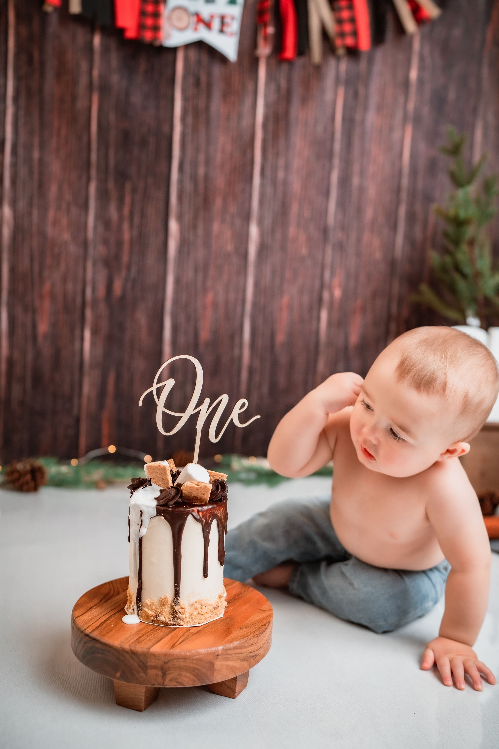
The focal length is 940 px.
> how long is the thing, the wooden cake stand at (170, 646)
about 200 mm
> how long is the thing, the smores cake at (177, 545)
about 169 mm
> If you measured straight from the blue jeans at (329, 567) to the cake topper at (194, 406) with a ruler, what would you get?
about 332 mm
> Verify: width of the smores cake at (177, 545) > 50 mm?
yes
> Measure the smores cake at (177, 545) to the wooden cake stand at (170, 646), straight line.
about 100 mm
> To grasp the cake topper at (194, 406), what opening width is needed?
about 114 mm
> From the camera, how far is the wooden cake stand at (170, 646)?
about 928 mm
